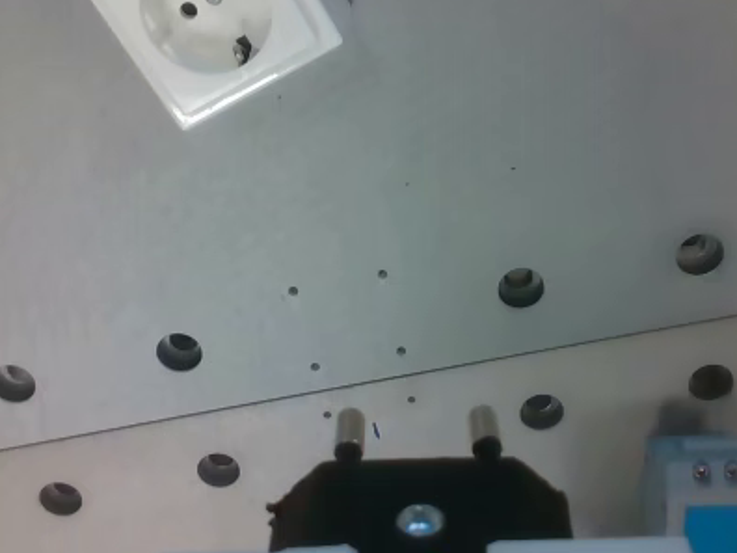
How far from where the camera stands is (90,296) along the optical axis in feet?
1.46

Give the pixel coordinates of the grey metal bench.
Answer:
(596, 54)

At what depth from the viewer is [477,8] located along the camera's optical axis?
393 millimetres

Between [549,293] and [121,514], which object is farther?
[121,514]

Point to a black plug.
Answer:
(423, 514)

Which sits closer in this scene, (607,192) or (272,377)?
(607,192)

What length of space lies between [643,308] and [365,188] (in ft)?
0.40

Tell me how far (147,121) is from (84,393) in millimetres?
123

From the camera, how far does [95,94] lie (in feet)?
1.34

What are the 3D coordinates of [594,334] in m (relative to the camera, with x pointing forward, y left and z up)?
(0.453, -0.091, -0.023)

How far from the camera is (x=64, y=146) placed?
0.42 meters

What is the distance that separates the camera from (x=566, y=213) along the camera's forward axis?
0.43m

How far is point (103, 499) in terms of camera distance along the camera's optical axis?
49.2 centimetres

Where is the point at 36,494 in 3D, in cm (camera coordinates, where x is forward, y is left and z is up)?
(49.0, 14.2, -9.3)

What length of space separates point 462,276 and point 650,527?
0.460ft

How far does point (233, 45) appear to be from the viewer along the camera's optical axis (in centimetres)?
36.2

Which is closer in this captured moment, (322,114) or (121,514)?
(322,114)

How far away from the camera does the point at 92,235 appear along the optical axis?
43.3cm

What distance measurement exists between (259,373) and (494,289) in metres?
0.10
